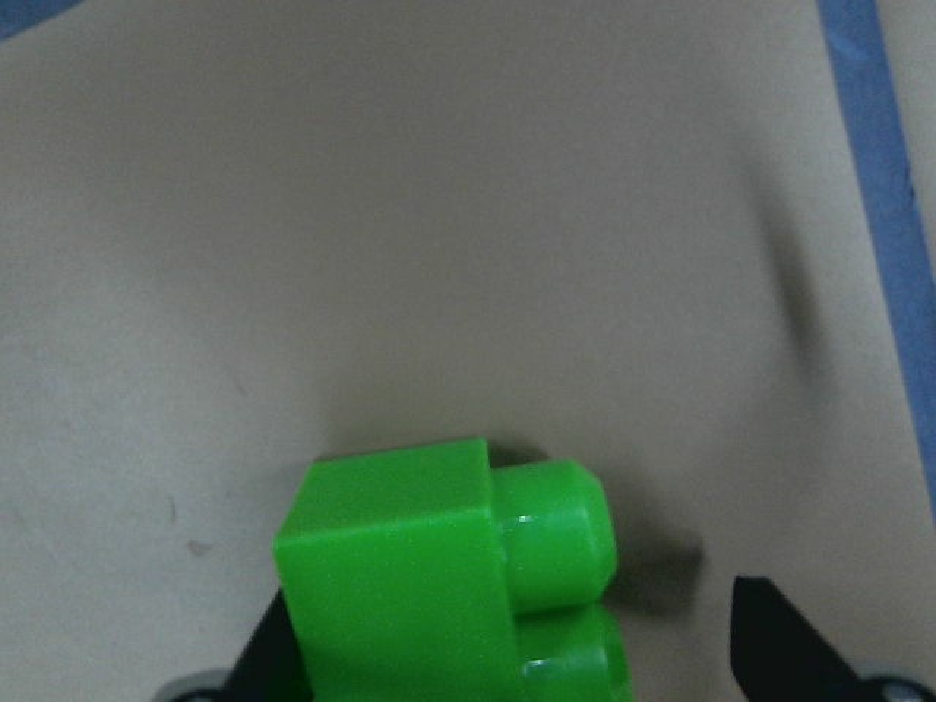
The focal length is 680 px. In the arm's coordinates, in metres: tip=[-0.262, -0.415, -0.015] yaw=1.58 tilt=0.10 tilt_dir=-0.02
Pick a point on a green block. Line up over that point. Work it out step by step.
Green block: at (443, 576)
Going straight down, the gripper lands at: (521, 595)
Error right in the image ≈ -0.016 m
Error up in the image ≈ 0.029 m
Image right, in the arm's axes = (cos(yaw), sin(yaw)) = (cos(1.58), sin(1.58)) = (-0.009, 1.000)
Image up, in the arm's axes = (-sin(yaw), cos(yaw)) = (-1.000, -0.009)
Move = error right · image right + error up · image up = -0.016 · (-0.009, 1.000) + 0.029 · (-1.000, -0.009) = (-0.029, -0.016) m
Goal = tip + move = (-0.262, -0.415) + (-0.029, -0.016) = (-0.291, -0.431) m
Distance to move = √((-0.029)² + (-0.016)²) = 0.033 m
Lined up already (within 0.02 m)? 0.033 ≥ 0.02, so no
